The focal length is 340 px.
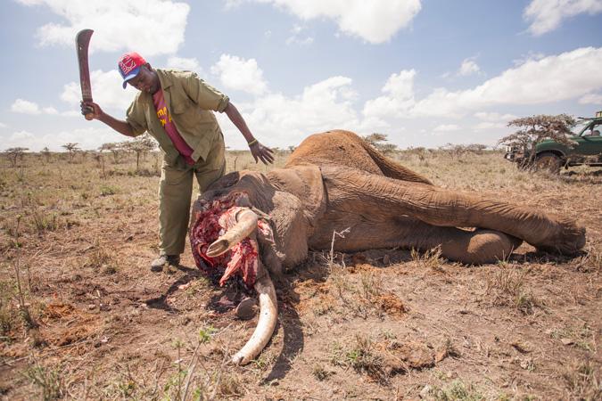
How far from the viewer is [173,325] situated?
266 centimetres

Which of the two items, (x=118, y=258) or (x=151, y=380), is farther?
(x=118, y=258)

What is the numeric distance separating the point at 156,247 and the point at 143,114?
5.71 ft

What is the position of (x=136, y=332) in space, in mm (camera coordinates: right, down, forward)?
(-1216, 982, 2557)

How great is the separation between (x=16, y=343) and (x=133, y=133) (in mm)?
2452

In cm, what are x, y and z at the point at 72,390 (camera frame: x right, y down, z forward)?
(-128, 107, 193)

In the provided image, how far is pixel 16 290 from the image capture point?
3213mm

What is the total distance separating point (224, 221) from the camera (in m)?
2.88

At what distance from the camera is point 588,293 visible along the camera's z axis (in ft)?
10.0

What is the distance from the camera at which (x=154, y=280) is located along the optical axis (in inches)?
140

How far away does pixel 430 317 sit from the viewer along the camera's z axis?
2.67 metres

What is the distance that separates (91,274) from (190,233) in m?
1.48

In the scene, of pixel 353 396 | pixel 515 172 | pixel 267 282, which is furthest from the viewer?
pixel 515 172

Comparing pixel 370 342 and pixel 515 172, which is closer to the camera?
pixel 370 342

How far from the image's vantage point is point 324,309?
8.98 ft

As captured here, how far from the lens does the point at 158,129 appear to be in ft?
12.4

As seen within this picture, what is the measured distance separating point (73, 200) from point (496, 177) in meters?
11.5

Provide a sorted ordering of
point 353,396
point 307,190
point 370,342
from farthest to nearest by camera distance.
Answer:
1. point 307,190
2. point 370,342
3. point 353,396

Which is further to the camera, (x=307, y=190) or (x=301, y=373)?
(x=307, y=190)

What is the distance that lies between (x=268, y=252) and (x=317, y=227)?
1050mm

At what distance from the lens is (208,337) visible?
1568mm

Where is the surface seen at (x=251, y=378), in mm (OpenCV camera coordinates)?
(-293, 1045, 2025)

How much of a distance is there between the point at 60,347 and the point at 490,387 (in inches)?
108
